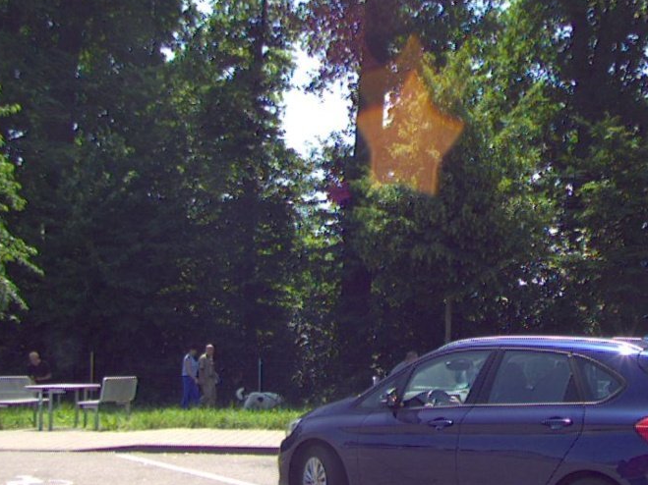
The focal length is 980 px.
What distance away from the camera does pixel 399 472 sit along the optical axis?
7.49 metres

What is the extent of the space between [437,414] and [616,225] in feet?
62.4

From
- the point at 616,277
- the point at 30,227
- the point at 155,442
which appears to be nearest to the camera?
the point at 155,442

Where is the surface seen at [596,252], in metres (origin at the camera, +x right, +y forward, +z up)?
(7.24, 25.95, -0.28)

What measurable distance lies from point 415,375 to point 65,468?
210 inches

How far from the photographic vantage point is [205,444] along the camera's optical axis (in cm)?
1301

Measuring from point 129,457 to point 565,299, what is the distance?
1572 cm

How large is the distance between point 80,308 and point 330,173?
8.06 meters

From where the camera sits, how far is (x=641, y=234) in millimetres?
24954

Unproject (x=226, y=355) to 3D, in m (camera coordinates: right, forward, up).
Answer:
(-2.94, 29.37, -3.31)

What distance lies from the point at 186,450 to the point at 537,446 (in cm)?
730

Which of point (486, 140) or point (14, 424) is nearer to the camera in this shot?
point (14, 424)

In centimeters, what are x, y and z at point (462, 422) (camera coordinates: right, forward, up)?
(103, 715, -129)

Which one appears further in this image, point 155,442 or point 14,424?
point 14,424

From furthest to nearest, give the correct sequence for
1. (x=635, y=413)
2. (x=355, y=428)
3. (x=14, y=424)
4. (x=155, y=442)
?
(x=14, y=424)
(x=155, y=442)
(x=355, y=428)
(x=635, y=413)

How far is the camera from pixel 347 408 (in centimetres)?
813

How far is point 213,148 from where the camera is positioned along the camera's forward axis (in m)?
27.0

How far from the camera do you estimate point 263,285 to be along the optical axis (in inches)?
1174

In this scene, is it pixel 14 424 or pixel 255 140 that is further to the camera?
pixel 255 140

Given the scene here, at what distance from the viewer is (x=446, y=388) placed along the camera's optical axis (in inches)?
314

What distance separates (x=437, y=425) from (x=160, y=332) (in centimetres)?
2197

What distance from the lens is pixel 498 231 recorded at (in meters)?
18.2

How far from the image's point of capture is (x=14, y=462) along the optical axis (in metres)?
11.9
